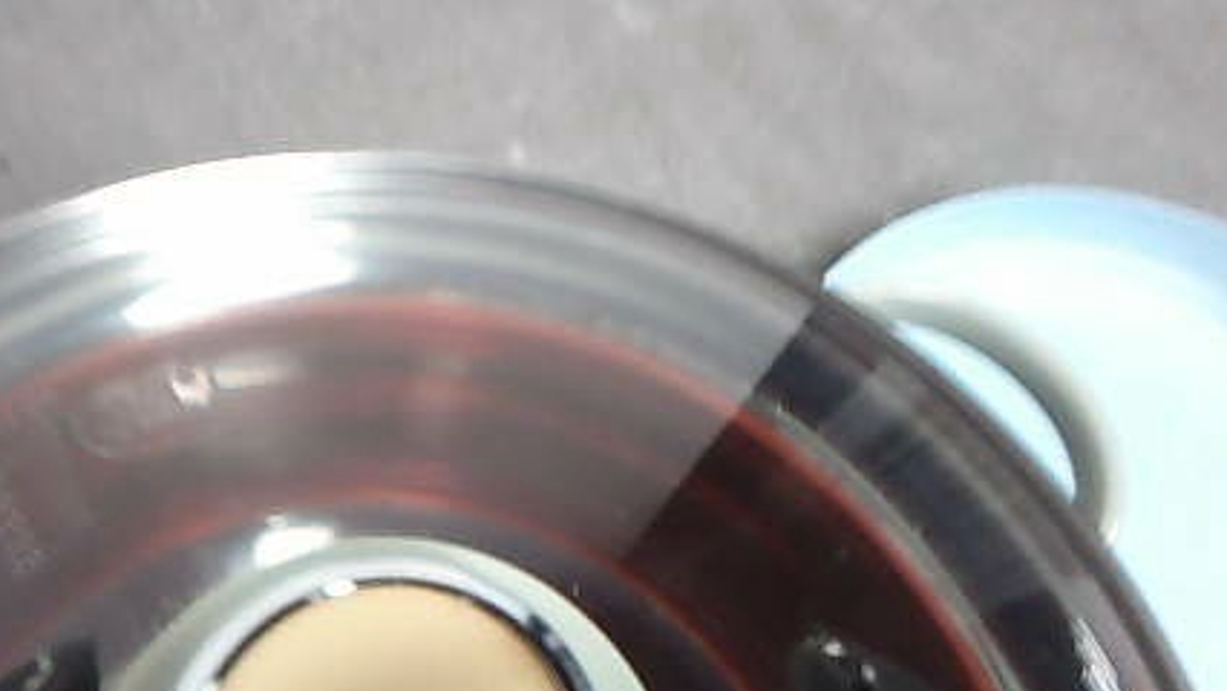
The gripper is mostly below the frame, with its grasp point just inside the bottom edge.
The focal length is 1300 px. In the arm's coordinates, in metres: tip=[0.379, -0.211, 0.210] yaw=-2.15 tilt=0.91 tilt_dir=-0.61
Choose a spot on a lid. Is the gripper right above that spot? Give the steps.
Lid: pixel (191, 410)
Going straight down, the gripper lands at: (447, 677)
Error right in the image ≈ -0.043 m
Error up in the image ≈ 0.076 m
Image right, in the arm's axes = (cos(yaw), sin(yaw)) = (cos(-2.15), sin(-2.15)) = (-0.547, -0.837)
Image up, in the arm's axes = (-sin(yaw), cos(yaw)) = (0.837, -0.547)
Move = error right · image right + error up · image up = -0.043 · (-0.547, -0.837) + 0.076 · (0.837, -0.547) = (0.087, -0.006) m
New position = tip + move = (0.379, -0.211) + (0.087, -0.006) = (0.466, -0.217) m
Distance to move = √(0.087² + (-0.006)²) = 0.087 m
Lined up (within 0.02 m)? 0.087 ≥ 0.02, so no
